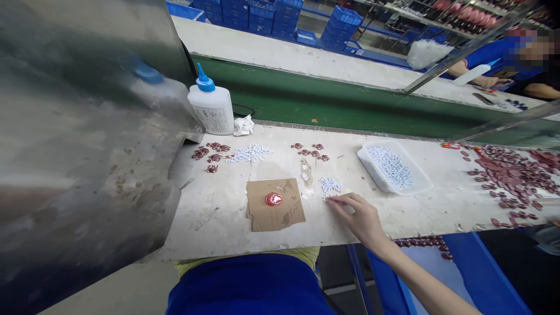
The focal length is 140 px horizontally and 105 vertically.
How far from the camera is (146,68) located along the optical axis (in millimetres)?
205

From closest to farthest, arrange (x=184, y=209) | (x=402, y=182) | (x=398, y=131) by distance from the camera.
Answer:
(x=184, y=209) → (x=402, y=182) → (x=398, y=131)

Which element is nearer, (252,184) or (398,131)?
(252,184)

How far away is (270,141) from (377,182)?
355mm

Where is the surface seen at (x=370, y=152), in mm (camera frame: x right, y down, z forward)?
(303, -24, 439)

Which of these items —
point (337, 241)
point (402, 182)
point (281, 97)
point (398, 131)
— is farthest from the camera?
point (398, 131)

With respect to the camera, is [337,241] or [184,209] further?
[337,241]

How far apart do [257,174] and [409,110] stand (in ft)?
2.808

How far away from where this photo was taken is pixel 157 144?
18.7 centimetres

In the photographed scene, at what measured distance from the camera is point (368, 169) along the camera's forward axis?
415mm

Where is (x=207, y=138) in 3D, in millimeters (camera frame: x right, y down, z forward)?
(-187, -69, 364)

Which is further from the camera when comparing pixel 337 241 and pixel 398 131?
pixel 398 131

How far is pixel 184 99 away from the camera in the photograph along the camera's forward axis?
250 millimetres

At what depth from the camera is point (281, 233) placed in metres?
0.292

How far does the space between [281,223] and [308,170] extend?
18.6 centimetres

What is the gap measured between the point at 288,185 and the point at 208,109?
11.14 inches

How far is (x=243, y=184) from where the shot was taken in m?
0.329

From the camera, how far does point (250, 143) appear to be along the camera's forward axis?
1.255 ft

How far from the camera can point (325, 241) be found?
0.990 ft

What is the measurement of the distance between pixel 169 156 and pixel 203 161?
0.113 m

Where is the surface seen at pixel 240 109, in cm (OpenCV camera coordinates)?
(-10.8, -19.1, 40.0)

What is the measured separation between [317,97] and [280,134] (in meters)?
0.328

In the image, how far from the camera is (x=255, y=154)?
1.210 feet
